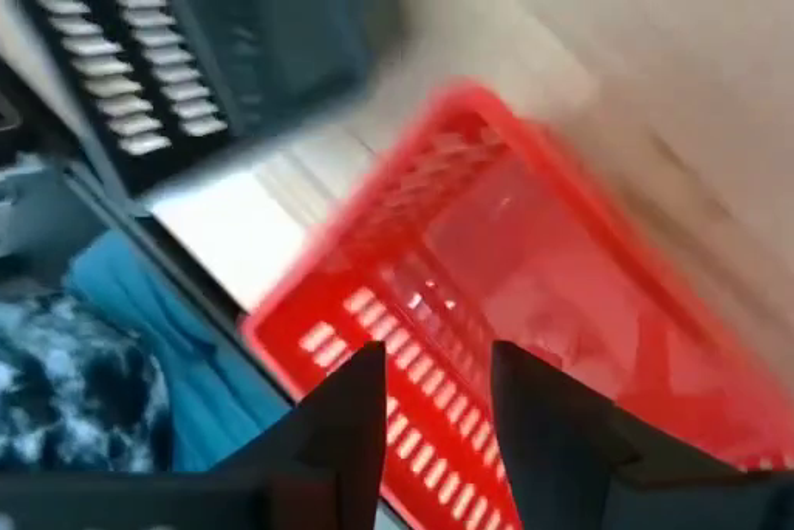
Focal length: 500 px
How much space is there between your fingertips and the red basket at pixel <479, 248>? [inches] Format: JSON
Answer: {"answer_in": 2.7}
